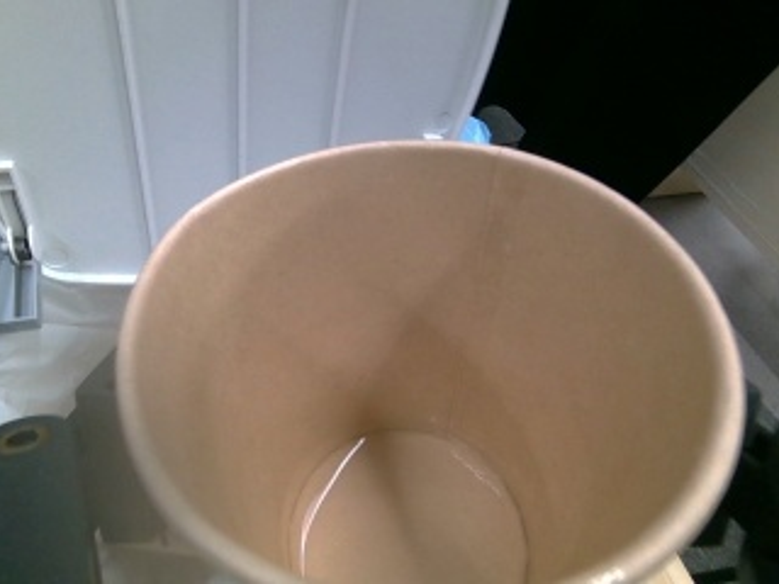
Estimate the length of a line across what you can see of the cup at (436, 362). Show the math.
True size ≈ 7.6 cm
Opposite edges: (118, 362), (736, 362)
Size in pixels = 736 - 118 = 618 px
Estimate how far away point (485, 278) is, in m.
0.115
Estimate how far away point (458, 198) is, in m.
0.101
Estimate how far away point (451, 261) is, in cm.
11.7
